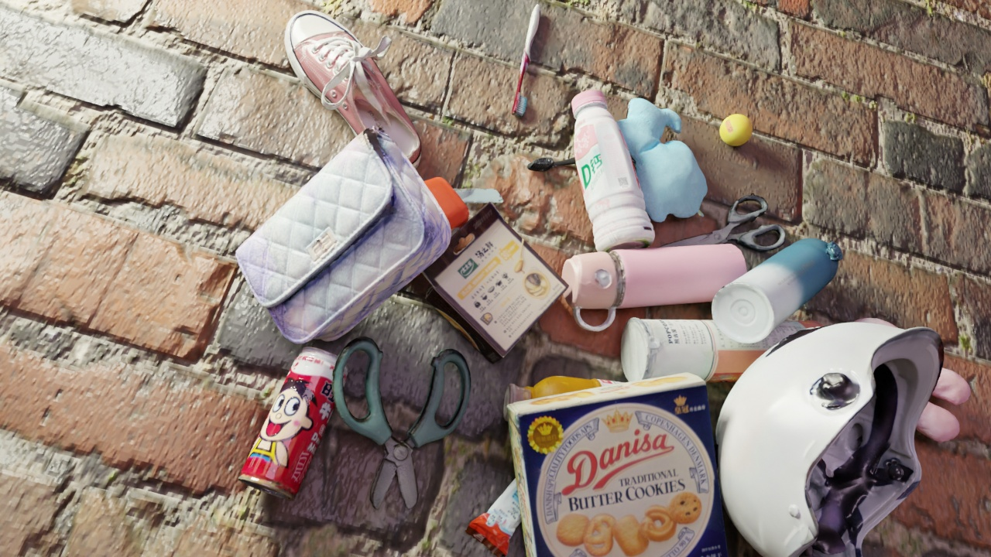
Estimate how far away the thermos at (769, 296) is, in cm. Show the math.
Opposite edges: (724, 334), (832, 242)
True size across the line of sight ≈ 15.5 cm
Size in pixels = √((832 - 724)² + (334 - 242)²) = 142 px
Focal length ≈ 710 px
Depth = focal length × true size / size in pixels = 710 × 15.5 / 142 = 77.5 cm
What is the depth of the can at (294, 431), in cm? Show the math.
Opposite edges: (327, 351), (263, 490)
True size across the line of sight ≈ 14.3 cm
Size in pixels = √((327 - 263)² + (490 - 351)²) = 153 px
Depth = focal length × true size / size in pixels = 710 × 14.3 / 153 = 66.4 cm
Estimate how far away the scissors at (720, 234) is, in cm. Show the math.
Opposite edges: (666, 244), (775, 248)
True size across the line of sight ≈ 13.2 cm
Size in pixels = √((775 - 666)² + (248 - 244)²) = 109 px
Depth = focal length × true size / size in pixels = 710 × 13.2 / 109 = 86.0 cm
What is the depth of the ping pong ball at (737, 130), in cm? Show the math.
Opposite edges: (718, 130), (752, 130)
True size across the line of sight ≈ 4.4 cm
Size in pixels = 752 - 718 = 34 px
Depth = focal length × true size / size in pixels = 710 × 4.4 / 34 = 91.9 cm
